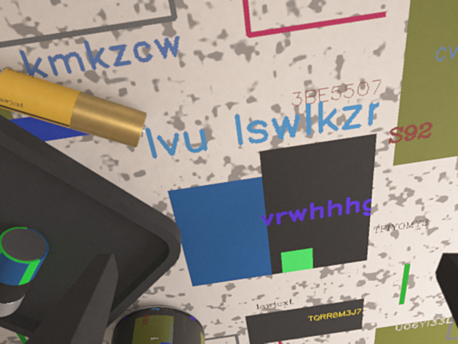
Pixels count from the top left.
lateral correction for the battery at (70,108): Left
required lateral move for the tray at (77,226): Left
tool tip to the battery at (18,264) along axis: 5.9 cm
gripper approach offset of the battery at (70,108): 7.5 cm
